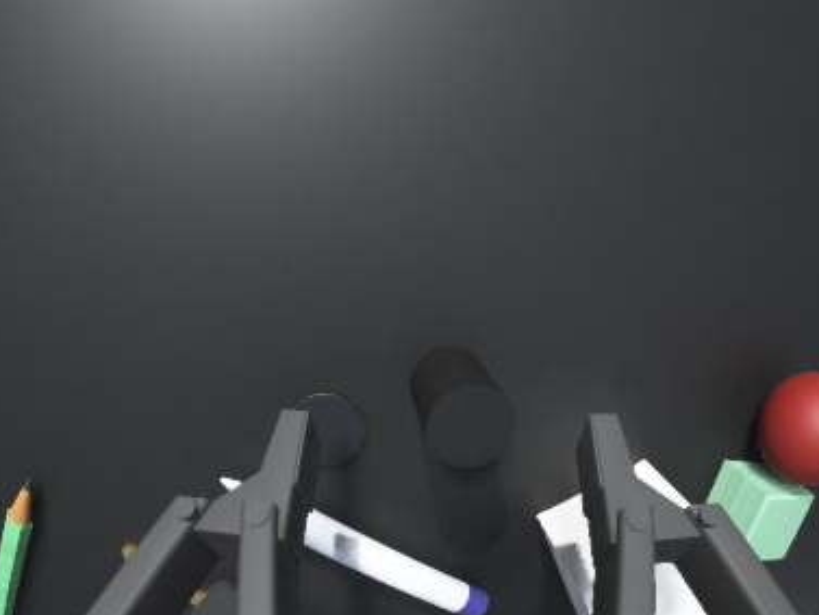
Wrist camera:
Does the TCP fall short of the ball at (x=811, y=429) after 2 inches along its heading? (Y/N)
Answer:
N
Relative to the gripper, how far over to the left or right is the cube at (x=761, y=505) in inches? Leave out the unit. Count left as positive.
Answer:
-4.5
How big is the sideways gap from the hand to the pencil at (x=5, y=587), and which way in inches? Leave out the unit. Count left as positive.
Answer:
6.4
What lateral offset separates the key at (x=211, y=607) from the gripper's fingertips in inches? Leave out the unit. Count left as positive.
Answer:
3.2
Must the jaws be moved left so they line up with the ball at (x=811, y=429)? (Y/N)
Answer:
N
